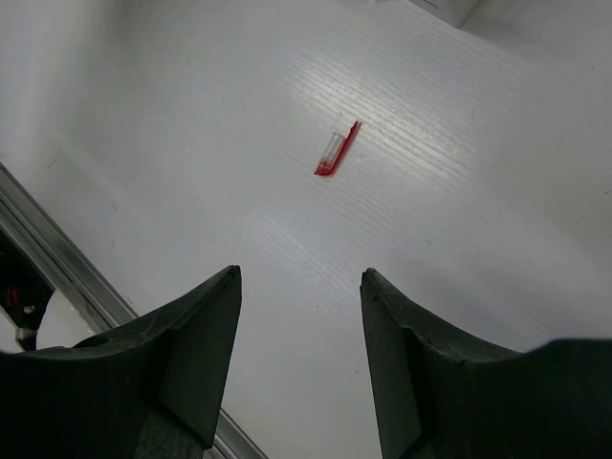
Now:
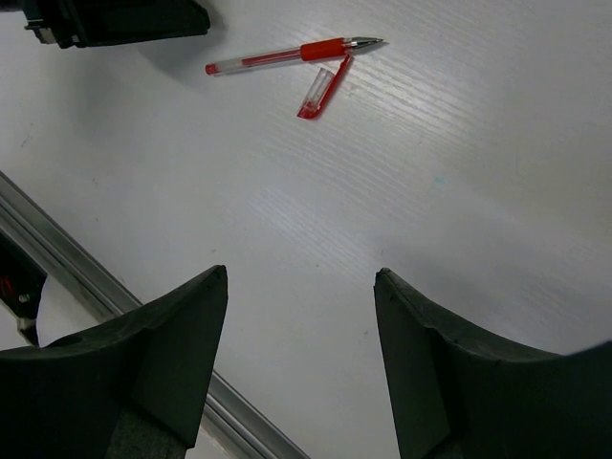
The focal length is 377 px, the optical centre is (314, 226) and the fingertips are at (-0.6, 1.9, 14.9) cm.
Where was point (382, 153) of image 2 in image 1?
[383, 214]
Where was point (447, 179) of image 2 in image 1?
[437, 242]
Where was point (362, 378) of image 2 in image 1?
[350, 404]
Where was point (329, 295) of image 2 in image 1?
[326, 333]
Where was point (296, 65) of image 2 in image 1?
[314, 129]
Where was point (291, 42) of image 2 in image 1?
[311, 110]
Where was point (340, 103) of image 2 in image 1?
[350, 166]
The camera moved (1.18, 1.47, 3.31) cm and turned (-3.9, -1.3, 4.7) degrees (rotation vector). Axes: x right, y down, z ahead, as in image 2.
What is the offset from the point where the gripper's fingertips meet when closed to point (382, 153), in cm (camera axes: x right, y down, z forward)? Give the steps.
Same point in image 1: (383, 214)
Lens distortion: small
Corrected for the turn = (383, 214) rotated by (3.9, 1.3, -4.7) degrees = (390, 182)
Shift in y = 182 - 153 = 29 px
Pixels from centre = 182 - 226 = -44 px
Depth = (focal length * move down - pixels from centre * move ahead) / shift = (377 * 1.47 - (-44) * 3.31) / 29 = (554.19 - (-145.64)) / 29 = 699.83 / 29 = 24.1 cm
Right of the camera = (x - centre x) * depth / focal length = (382 - 314) * 24.1 / 377 = 4.3 cm
Down from the camera = (y - centre y) * depth / focal length = (153 - 226) * 24.1 / 377 = -4.7 cm
From the fingertips = (right, down, depth) - fingertips = (4.3, -4.7, 24.1) - (-0.6, 1.9, 14.9) = (4.9, -6.6, 9.2) cm
Would the fingertips close on that exact spot? no
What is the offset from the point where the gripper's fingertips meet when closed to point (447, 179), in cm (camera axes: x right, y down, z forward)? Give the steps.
Same point in image 1: (437, 242)
Lens distortion: small
Corrected for the turn = (437, 242) rotated by (3.9, 1.3, -4.7) degrees = (446, 206)
Shift in y = 206 - 179 = 27 px
Pixels from centre = 206 - 226 = -20 px
Depth = (focal length * move down - pixels from centre * move ahead) / shift = (377 * 1.47 - (-20) * 3.31) / 27 = (554.19 - (-66.2)) / 27 = 620.39 / 27 = 23.0 cm
Right of the camera = (x - centre x) * depth / focal length = (447 - 314) * 23.0 / 377 = 8.1 cm
Down from the camera = (y - centre y) * depth / focal length = (179 - 226) * 23.0 / 377 = -2.9 cm
From the fingertips = (right, down, depth) - fingertips = (8.1, -2.9, 23.0) - (-0.6, 1.9, 14.9) = (8.7, -4.8, 8.1) cm
Would the fingertips close on that exact spot? no
